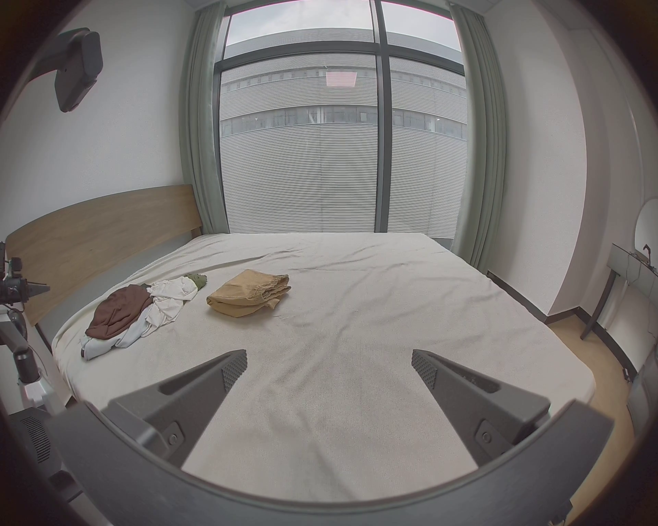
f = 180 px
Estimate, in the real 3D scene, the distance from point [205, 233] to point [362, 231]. 1.43 m
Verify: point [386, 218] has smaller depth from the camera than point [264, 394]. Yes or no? no
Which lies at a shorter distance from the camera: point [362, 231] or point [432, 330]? point [432, 330]
